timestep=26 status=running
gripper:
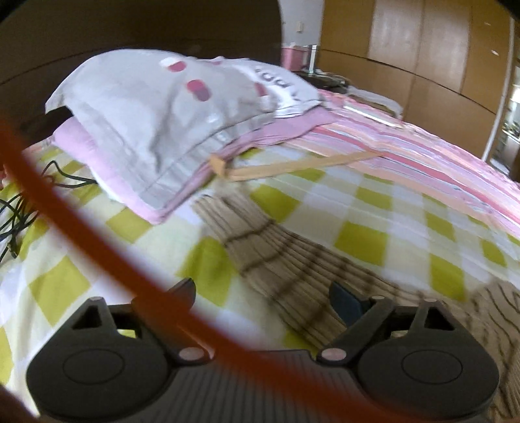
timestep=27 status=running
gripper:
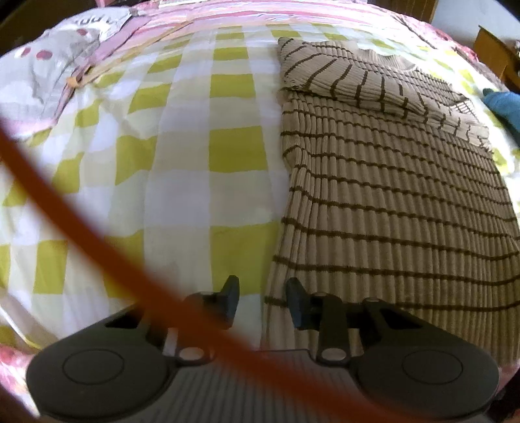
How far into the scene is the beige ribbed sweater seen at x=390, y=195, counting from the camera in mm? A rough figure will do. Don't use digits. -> Two hundred one millimetres.
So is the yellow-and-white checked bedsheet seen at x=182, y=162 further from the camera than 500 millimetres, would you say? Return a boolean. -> False
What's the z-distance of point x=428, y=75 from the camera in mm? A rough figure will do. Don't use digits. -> Three hundred twenty-seven millimetres.
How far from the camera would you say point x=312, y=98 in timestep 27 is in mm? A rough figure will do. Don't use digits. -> Two hundred fifty-six millimetres.
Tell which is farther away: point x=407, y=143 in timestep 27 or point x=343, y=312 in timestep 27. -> Point x=407, y=143 in timestep 27.
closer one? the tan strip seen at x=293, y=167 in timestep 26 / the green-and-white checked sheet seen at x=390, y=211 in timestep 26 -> The green-and-white checked sheet.
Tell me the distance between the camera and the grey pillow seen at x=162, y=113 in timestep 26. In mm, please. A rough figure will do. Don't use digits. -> Two hundred forty-six millimetres.
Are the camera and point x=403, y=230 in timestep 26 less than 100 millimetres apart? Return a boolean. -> False
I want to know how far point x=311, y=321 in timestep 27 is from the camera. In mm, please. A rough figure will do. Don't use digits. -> Ninety-three millimetres.
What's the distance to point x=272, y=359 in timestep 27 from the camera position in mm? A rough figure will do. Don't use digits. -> Fifty-eight millimetres.
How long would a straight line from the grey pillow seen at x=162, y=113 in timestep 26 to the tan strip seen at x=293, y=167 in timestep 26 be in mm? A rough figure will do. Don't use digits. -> Two hundred two millimetres.
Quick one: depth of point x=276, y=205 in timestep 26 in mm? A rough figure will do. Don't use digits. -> Two hundred seventy-one millimetres.
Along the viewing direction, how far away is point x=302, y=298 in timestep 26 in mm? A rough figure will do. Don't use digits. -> One hundred sixty-nine millimetres.
